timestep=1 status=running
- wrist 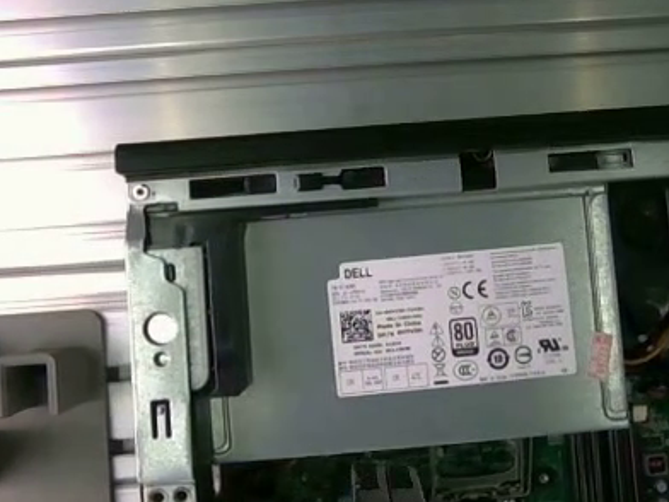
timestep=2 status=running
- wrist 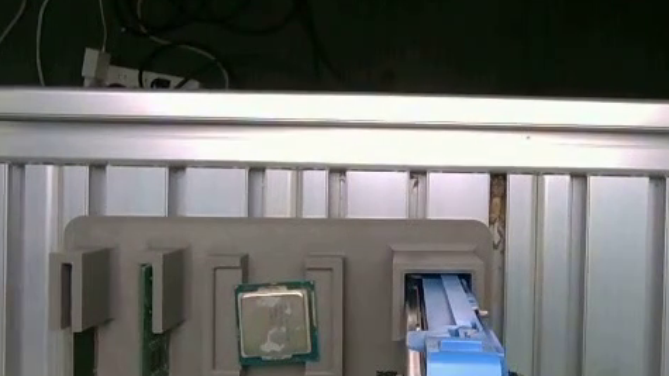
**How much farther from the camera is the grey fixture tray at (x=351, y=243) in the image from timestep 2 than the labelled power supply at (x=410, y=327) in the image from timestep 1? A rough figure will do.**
2 inches

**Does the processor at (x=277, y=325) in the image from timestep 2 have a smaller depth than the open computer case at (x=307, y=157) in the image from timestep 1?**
No

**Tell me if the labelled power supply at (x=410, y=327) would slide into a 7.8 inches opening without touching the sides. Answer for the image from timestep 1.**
Yes

